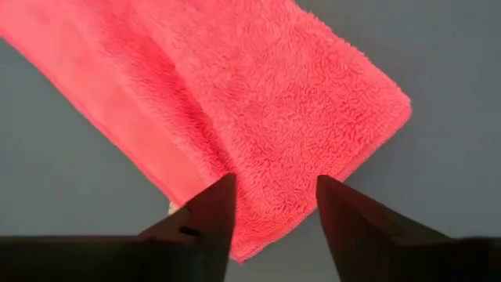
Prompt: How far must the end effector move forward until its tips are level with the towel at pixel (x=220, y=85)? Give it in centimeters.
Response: 5.7 centimeters

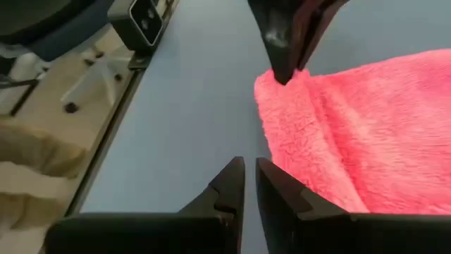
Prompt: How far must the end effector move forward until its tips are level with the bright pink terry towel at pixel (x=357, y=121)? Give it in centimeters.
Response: 6.9 centimeters

